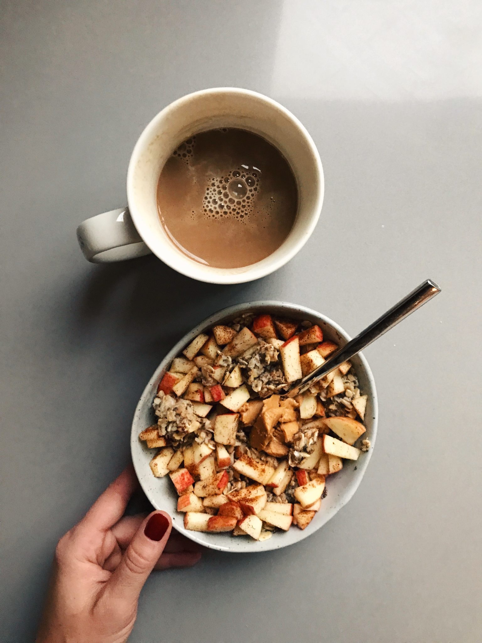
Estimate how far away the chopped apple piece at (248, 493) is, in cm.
30.2
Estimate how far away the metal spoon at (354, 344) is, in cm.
22.9
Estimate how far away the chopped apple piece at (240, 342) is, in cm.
30.5
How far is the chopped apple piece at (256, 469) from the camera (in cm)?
30.5
